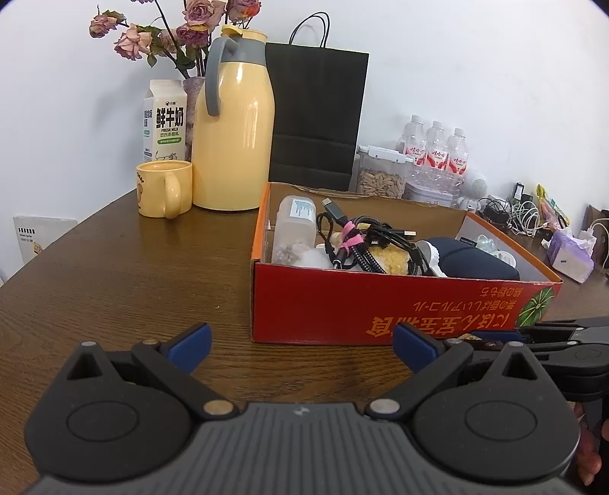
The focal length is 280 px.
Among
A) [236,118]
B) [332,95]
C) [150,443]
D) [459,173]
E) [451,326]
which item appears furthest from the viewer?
[459,173]

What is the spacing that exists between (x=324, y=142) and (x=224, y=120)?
228 mm

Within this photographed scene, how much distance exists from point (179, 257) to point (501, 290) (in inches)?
13.29

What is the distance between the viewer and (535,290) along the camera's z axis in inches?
8.29

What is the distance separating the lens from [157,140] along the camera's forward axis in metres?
0.463

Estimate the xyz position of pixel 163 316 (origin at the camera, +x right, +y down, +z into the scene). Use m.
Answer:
(-0.120, 0.054, 0.220)

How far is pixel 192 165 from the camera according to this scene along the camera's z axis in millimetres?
443

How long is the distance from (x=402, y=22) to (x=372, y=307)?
0.722 m

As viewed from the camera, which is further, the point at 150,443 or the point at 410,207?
the point at 410,207

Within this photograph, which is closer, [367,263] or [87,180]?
[367,263]

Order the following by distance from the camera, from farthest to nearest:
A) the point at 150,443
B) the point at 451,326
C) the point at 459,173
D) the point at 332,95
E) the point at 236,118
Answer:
the point at 459,173 > the point at 332,95 > the point at 236,118 > the point at 451,326 > the point at 150,443

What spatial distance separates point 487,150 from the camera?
2.142 ft

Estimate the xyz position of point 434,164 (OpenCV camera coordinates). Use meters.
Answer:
(0.327, -0.222, 0.626)

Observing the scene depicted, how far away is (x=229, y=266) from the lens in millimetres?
309

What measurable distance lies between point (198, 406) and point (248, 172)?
0.428 metres

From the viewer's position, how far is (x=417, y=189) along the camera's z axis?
58.2 centimetres

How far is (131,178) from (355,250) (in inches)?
27.79

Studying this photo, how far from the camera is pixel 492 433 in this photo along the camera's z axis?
0.136ft

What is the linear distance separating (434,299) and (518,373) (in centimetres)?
13.1

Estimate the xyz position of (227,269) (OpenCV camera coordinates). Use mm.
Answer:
(-82, 16, 304)

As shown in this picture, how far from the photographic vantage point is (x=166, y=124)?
18.16 inches

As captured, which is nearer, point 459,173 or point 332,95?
point 332,95

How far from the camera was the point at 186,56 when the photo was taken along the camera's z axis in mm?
446
